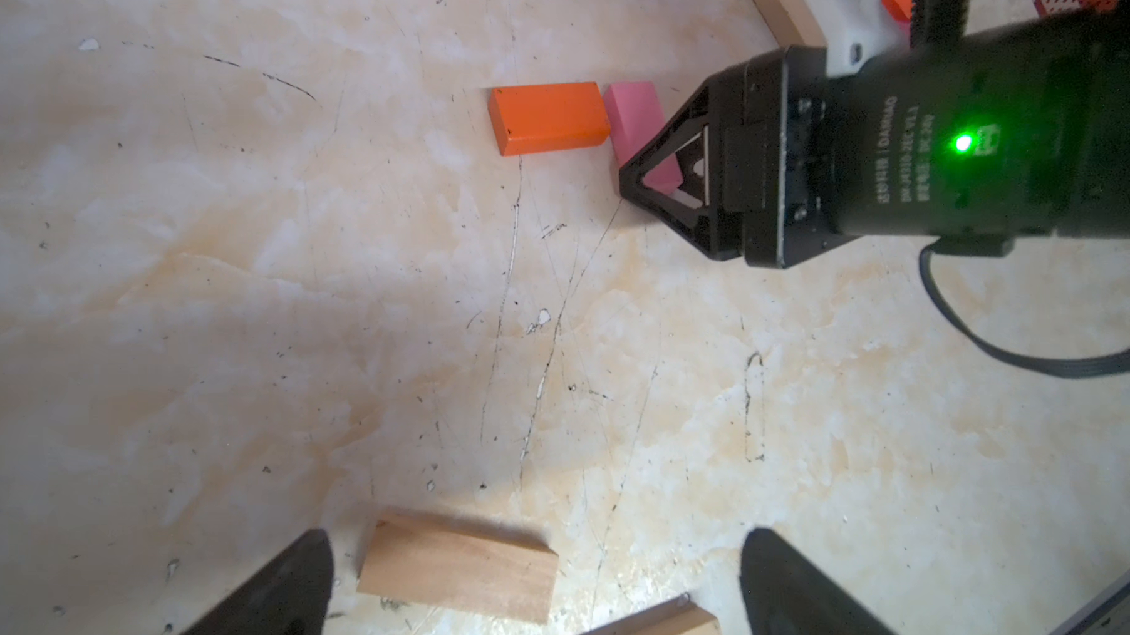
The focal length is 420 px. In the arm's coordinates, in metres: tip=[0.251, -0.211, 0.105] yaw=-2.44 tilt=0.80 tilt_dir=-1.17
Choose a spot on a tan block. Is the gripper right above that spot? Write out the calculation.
Tan block: pixel (458, 565)
Spot straight below the gripper: (471, 504)
Gap right in the picture ≈ -0.006 m
Gap up in the picture ≈ -0.020 m
Picture right, in the arm's axes = (cos(yaw), sin(yaw)) = (cos(-2.44), sin(-2.44)) = (-0.764, -0.645)
Picture up, in the arm's axes = (-sin(yaw), cos(yaw)) = (0.645, -0.764)
Move = gap right × picture right + gap up × picture up = -0.006 × (-0.764, -0.645) + (-0.020) × (0.645, -0.764) = (-0.008, 0.019) m
Goal = tip + move = (0.251, -0.211) + (-0.008, 0.019) = (0.243, -0.192) m
Distance to move = √((-0.008)² + 0.019²) = 0.021 m
Lined up (within 0.02 m)? 0.021 ≥ 0.02, so no
